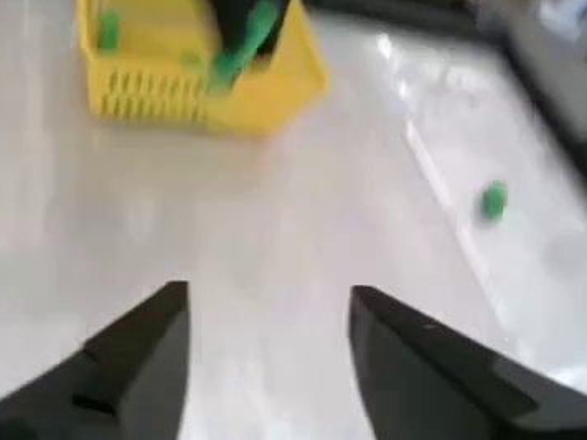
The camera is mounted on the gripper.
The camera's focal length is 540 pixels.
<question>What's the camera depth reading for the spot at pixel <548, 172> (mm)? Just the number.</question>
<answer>575</answer>
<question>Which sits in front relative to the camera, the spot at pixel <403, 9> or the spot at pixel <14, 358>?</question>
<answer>spot at pixel <14, 358></answer>
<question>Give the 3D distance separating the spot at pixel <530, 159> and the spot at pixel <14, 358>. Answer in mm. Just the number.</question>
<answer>520</answer>
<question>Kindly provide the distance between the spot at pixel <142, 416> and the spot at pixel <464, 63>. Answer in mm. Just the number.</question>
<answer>625</answer>
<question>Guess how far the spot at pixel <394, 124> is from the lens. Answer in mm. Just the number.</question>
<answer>483</answer>
